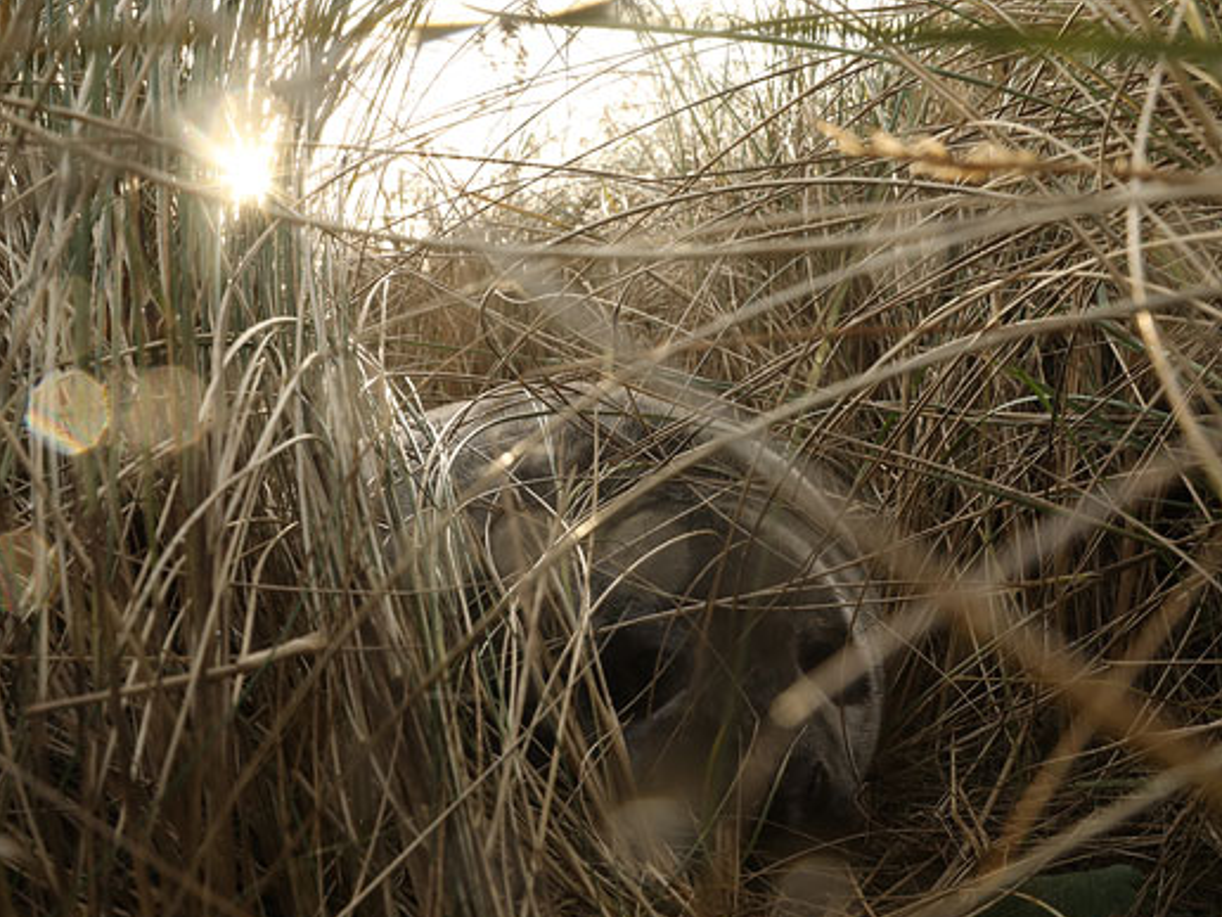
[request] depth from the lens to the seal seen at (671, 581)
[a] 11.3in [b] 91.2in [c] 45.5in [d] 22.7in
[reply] c
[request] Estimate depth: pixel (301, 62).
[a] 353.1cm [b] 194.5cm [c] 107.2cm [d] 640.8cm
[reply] c
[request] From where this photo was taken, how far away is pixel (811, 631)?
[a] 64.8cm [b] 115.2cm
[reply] b
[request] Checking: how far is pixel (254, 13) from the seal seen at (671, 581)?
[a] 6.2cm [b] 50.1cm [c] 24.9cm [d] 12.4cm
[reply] b
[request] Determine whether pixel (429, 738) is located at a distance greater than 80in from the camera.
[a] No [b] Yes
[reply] a
